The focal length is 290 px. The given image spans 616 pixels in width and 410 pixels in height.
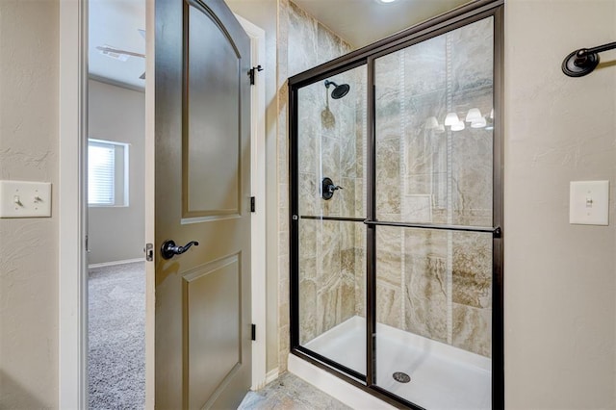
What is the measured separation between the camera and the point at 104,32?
306 centimetres

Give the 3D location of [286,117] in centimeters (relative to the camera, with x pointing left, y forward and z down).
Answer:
(14, 190, -57)

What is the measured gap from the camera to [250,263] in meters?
1.71

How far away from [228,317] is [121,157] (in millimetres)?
4446

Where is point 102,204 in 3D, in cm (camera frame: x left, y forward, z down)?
(324, 458, -1)

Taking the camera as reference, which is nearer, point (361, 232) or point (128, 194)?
point (361, 232)

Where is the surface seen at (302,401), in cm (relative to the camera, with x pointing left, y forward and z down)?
(3, 161, 109)

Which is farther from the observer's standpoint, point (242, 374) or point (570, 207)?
point (242, 374)

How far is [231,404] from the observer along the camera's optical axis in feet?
4.90

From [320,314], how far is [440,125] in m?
1.64

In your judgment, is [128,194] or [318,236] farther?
[128,194]

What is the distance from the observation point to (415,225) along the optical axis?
1.48 metres

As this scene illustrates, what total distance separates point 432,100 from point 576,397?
5.96 ft

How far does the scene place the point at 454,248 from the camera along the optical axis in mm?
2047

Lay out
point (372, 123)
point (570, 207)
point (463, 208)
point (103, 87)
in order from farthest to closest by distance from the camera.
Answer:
point (103, 87), point (463, 208), point (372, 123), point (570, 207)

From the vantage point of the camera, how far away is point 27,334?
927 millimetres

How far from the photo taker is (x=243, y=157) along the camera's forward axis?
5.25 ft

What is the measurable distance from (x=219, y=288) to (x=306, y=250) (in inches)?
31.4

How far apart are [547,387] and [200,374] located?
1.27m

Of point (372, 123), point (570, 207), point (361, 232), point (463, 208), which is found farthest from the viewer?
point (361, 232)

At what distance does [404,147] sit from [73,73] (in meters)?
1.98

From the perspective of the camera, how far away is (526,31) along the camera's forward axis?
95 centimetres

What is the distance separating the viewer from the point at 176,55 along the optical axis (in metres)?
1.11
